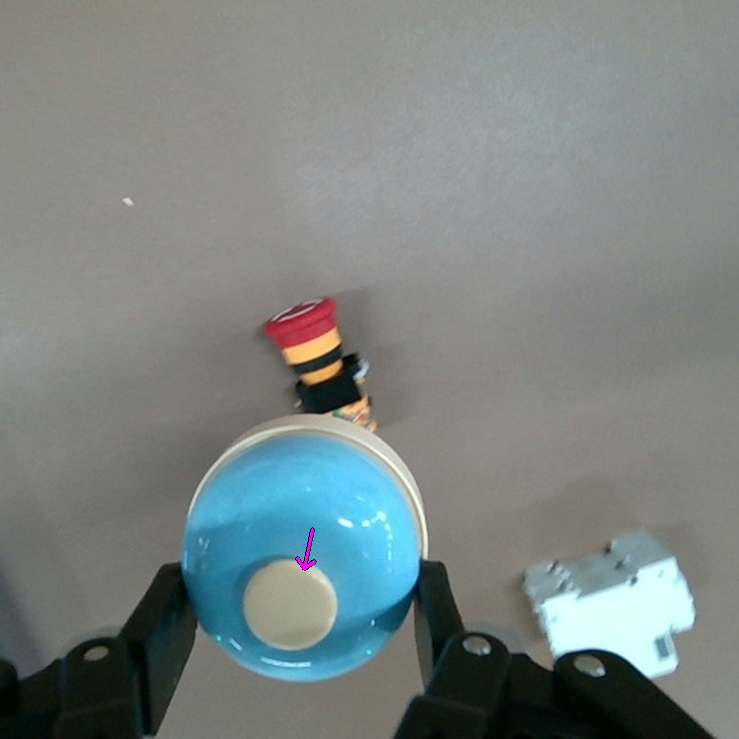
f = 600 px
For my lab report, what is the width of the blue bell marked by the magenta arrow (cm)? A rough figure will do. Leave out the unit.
5
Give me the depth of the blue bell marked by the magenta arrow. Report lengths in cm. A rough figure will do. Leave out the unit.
12
